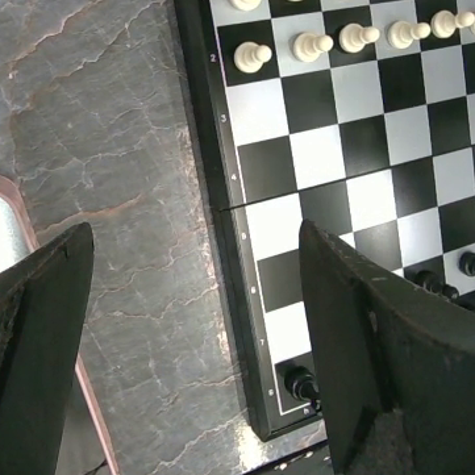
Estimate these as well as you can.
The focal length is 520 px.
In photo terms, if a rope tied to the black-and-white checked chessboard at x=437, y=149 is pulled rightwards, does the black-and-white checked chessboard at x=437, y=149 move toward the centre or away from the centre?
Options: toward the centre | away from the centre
away from the centre

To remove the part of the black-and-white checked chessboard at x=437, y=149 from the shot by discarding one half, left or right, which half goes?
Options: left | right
right

